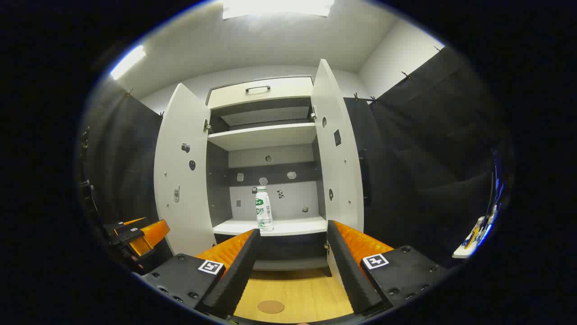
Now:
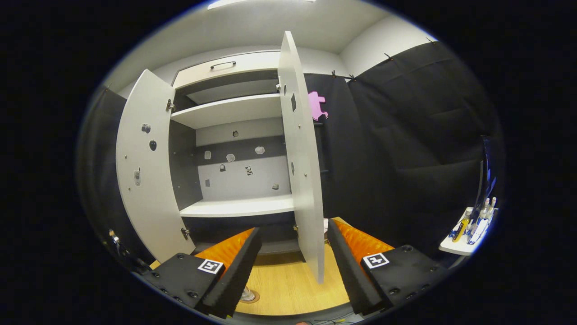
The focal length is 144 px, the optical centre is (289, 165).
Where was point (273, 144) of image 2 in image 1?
[304, 170]
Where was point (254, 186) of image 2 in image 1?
[284, 208]
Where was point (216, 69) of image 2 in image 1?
[251, 93]
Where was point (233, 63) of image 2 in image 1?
[268, 88]
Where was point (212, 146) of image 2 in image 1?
[244, 169]
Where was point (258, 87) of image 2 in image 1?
[290, 114]
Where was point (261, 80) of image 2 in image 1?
[294, 106]
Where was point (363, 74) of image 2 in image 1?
[383, 95]
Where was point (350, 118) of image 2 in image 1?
[374, 141]
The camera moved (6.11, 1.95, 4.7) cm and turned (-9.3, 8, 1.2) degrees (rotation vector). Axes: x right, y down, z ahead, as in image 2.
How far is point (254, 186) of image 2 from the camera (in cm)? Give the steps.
Same point in image 1: (284, 208)
Lens distortion: too large to triangulate
Depth ≈ 78.1 cm
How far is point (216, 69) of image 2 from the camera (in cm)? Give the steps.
Same point in image 1: (251, 93)
Lens distortion: too large to triangulate
Depth ≈ 43.1 cm
